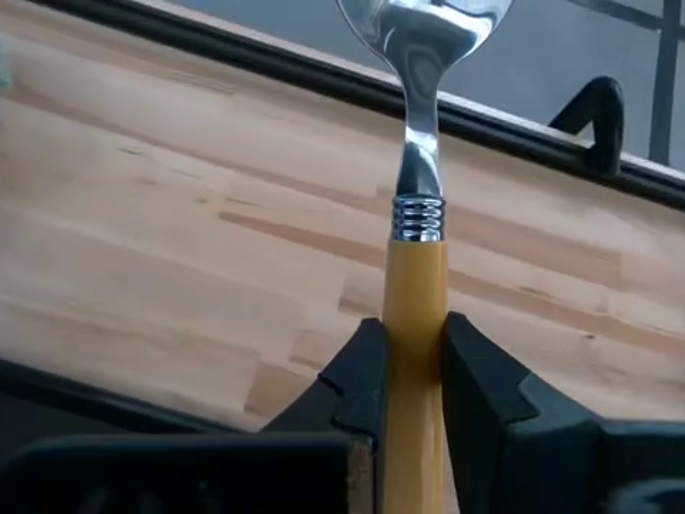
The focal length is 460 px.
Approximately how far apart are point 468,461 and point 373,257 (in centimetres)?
31.2

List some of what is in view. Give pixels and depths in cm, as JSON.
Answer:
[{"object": "spoon", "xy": [417, 214], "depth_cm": 9.8}]

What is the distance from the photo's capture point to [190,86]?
413mm

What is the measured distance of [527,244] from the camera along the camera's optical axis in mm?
398

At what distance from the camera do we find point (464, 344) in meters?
0.087

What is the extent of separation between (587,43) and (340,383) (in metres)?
1.947

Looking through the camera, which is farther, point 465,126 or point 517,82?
point 517,82

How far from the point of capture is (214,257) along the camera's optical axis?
0.371 metres

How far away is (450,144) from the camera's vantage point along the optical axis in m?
0.419

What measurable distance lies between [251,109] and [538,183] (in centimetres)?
26.7

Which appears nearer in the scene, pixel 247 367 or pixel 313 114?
pixel 247 367

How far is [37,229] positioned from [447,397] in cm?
38.4

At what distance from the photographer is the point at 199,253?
1.218ft

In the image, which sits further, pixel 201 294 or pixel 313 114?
pixel 313 114

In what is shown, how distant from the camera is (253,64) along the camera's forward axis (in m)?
0.417

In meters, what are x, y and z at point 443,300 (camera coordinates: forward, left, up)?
(0.102, -0.022, -0.010)

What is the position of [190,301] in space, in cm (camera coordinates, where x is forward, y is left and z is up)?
(36.0, 11.6, -3.4)

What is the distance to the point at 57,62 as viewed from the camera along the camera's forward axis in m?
0.408
